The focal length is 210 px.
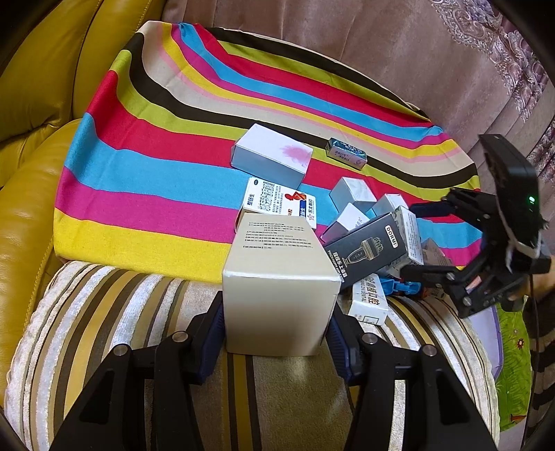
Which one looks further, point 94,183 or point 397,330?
point 94,183

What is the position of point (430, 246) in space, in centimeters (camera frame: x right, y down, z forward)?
(21.3, 1.0, 23.4)

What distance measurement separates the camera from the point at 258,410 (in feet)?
0.244

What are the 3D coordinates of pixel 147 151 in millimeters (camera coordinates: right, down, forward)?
(-159, -110, 218)

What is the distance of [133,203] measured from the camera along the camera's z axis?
0.181m

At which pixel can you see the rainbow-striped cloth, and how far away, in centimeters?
(156,173), 20.9 centimeters

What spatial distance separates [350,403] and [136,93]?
41.6cm

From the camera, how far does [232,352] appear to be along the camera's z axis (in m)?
0.097

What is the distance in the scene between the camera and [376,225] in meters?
0.159

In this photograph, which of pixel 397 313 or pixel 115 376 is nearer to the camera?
pixel 115 376

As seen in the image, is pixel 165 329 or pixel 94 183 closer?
pixel 165 329

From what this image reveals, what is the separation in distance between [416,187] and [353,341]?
1.618 feet

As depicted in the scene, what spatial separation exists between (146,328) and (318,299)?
8.9 cm

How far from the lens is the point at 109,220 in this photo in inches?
6.40

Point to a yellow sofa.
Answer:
(35, 104)

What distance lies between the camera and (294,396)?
0.272 ft

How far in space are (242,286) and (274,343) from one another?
3.6cm

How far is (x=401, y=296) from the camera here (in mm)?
191

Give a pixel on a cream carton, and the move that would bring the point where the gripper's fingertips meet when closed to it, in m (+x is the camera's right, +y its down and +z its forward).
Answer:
(281, 288), offset (0.003, -0.015, -0.047)

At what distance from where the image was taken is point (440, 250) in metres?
0.230

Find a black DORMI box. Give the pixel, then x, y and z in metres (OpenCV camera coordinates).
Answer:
(368, 249), at (0.075, 0.009, 0.158)
